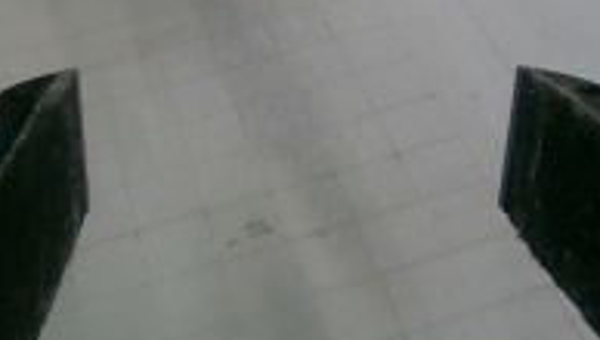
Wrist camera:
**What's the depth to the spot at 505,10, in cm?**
approximately 27.9 cm

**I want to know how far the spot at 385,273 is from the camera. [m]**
approximately 0.221 m

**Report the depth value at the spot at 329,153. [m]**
approximately 0.244 m

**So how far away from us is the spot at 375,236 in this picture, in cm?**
approximately 22.7 cm

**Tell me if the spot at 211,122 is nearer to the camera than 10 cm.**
no

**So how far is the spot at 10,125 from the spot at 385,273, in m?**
approximately 0.156 m

